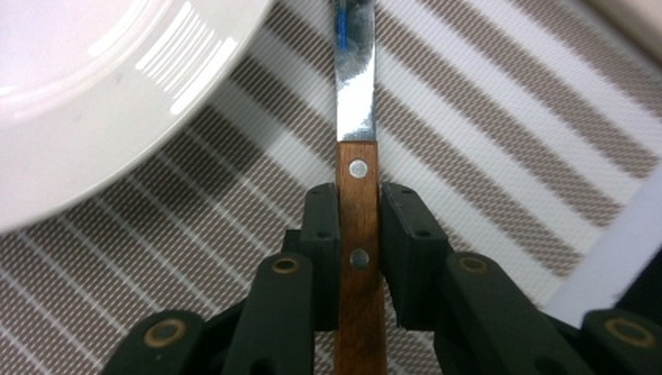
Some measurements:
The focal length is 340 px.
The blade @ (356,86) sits 10.3 cm from the camera.
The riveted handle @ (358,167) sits 9.9 cm from the camera.
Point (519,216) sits 12.2 cm from the camera.
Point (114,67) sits 11.2 cm from the camera.
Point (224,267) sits 11.9 cm from the camera.
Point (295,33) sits 12.6 cm from the camera.
